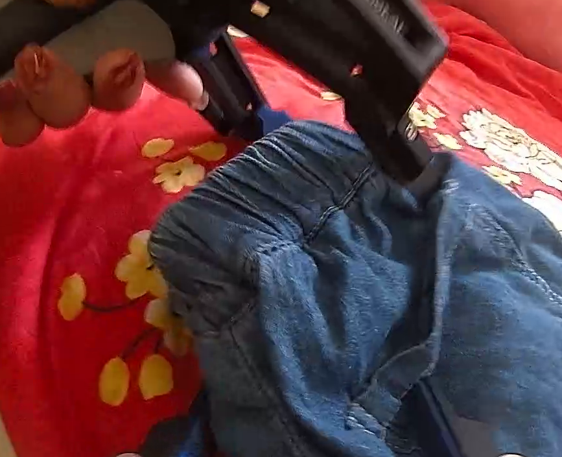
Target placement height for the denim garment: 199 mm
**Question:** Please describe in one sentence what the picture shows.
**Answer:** A hand holds a black gripper device over a blue denim garment with a gathered waistband, which lies on a red fabric decorated with yellow and white flowers.

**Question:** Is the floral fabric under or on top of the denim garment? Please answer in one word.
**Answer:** Under

**Question:** distance camera the pants at pixel (486, 301)
**Answer:** 0.116 meters from the camera.

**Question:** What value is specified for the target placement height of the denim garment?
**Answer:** 199 mm

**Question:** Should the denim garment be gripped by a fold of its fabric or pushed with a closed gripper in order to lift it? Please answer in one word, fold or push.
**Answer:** Fold

